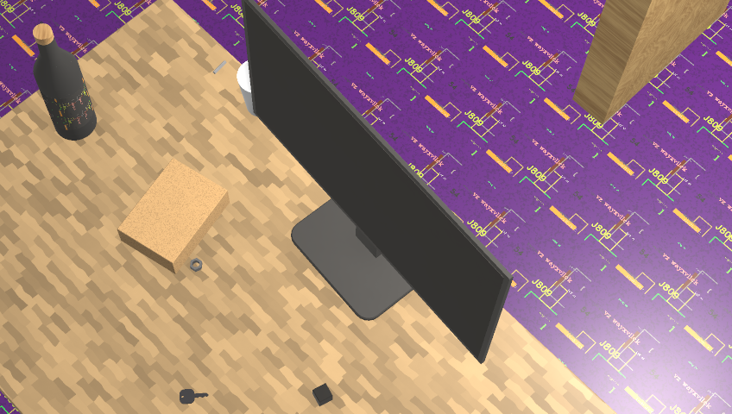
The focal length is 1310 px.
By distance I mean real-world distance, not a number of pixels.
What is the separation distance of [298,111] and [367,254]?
12.41 inches

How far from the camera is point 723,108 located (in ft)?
10.484

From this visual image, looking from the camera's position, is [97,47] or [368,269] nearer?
[368,269]

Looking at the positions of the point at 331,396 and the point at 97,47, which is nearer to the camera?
the point at 331,396

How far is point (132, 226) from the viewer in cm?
222.0

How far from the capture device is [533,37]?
3.267 m

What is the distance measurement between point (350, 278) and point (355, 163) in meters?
0.303

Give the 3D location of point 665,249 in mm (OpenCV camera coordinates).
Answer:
(694, 99, 3034)

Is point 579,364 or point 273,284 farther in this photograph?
point 579,364

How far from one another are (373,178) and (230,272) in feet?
1.300

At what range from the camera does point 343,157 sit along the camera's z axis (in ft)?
6.636

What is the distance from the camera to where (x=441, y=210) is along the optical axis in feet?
5.962

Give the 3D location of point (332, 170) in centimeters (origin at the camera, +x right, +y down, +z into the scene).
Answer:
(-5.4, -5.9, 211.0)

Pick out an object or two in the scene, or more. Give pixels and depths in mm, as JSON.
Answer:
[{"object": "bottle", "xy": [62, 87], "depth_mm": 2177}, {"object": "block", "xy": [322, 394], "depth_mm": 2132}]

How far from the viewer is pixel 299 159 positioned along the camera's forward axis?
7.305 ft

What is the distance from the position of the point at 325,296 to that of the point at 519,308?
0.846m

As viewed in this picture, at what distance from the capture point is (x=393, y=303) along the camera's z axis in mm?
2218

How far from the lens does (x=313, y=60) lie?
322.3 centimetres
